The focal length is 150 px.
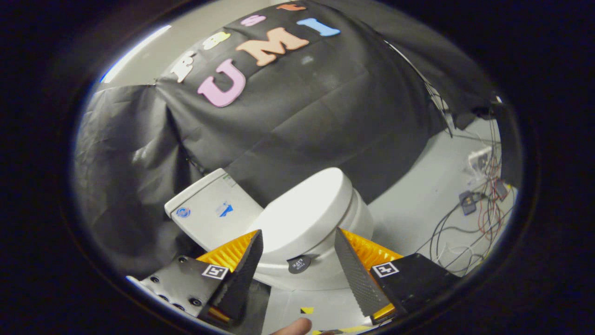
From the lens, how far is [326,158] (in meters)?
0.77

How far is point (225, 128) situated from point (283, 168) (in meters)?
0.44

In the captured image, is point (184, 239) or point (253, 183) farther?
point (253, 183)

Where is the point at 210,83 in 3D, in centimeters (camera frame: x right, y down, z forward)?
(-55.9, -64.1, 65.7)

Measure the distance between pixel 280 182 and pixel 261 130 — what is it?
33.5 cm

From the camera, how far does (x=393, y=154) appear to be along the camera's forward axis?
2.447 feet

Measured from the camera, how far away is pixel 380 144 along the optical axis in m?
0.73

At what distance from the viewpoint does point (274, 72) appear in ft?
2.11

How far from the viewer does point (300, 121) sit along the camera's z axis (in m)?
0.72

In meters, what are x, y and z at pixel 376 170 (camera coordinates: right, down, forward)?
(0.420, -0.017, 0.778)

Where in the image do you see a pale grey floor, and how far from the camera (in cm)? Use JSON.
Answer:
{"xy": [418, 204], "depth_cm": 55.8}

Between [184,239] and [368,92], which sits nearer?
[184,239]

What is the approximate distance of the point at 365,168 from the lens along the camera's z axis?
2.550 ft

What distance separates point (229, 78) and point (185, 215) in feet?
2.75

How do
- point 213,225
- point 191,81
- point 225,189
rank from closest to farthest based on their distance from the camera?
point 213,225 → point 225,189 → point 191,81

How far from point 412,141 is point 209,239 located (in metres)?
1.14

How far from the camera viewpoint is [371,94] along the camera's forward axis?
2.127ft

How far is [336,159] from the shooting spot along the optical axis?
773mm
